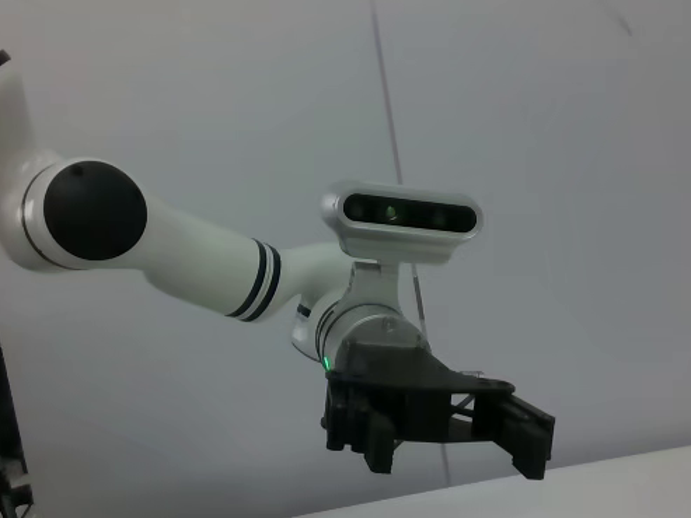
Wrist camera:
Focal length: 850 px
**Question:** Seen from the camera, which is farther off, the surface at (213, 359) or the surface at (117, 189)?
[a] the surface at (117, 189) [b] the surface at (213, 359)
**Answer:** [b] the surface at (213, 359)

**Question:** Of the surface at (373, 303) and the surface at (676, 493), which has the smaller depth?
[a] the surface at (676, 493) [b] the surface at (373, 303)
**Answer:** [b] the surface at (373, 303)

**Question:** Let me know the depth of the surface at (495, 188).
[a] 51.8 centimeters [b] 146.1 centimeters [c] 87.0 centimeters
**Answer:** [c] 87.0 centimeters

